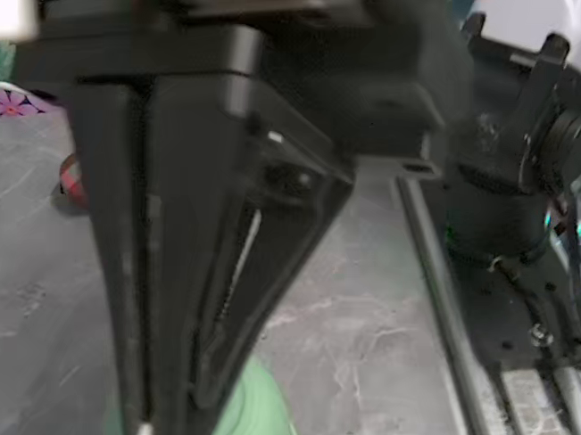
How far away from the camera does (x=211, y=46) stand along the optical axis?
122mm

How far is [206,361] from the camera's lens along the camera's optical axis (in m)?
0.143

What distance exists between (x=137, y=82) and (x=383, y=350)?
31.8 centimetres

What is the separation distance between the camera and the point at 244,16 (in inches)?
4.88

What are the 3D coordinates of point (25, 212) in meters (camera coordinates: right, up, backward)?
(-0.249, 0.004, -0.530)

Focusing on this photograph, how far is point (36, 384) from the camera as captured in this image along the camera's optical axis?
1.302 ft

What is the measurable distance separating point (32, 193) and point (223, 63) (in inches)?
19.33

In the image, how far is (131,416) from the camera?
5.15 inches

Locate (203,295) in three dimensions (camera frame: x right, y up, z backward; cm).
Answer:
(-2.0, -1.6, -13.0)

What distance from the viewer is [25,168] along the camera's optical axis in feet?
1.904

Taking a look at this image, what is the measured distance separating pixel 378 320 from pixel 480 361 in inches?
2.69

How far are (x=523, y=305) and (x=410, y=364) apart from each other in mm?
84

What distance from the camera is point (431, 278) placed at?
45.2 cm

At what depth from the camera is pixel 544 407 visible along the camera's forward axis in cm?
37.7

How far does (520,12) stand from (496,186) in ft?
0.313

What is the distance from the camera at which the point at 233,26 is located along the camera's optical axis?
0.122 m

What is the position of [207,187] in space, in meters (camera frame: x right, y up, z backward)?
(-0.018, 0.006, -0.120)

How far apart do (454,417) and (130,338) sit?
11.59 inches
